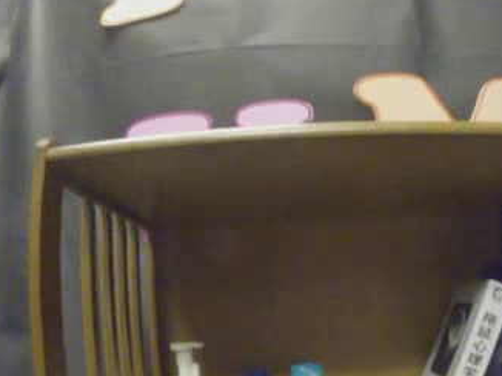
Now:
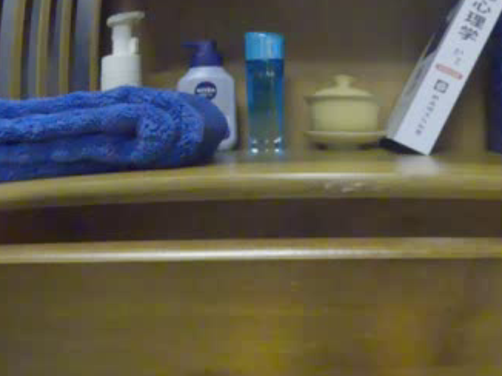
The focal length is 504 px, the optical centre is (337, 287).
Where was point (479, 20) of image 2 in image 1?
[478, 359]
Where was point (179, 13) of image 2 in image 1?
[224, 320]
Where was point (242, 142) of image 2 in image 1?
out of view
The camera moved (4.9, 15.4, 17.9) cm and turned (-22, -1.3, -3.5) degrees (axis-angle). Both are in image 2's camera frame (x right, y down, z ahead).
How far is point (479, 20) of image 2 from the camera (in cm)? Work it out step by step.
Same point in image 1: (478, 359)
Lens distortion: too large to triangulate
Depth ≈ 37.8 cm
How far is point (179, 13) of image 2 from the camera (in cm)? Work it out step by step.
Same point in image 1: (224, 320)
Lens distortion: too large to triangulate
Depth ≈ 50.6 cm
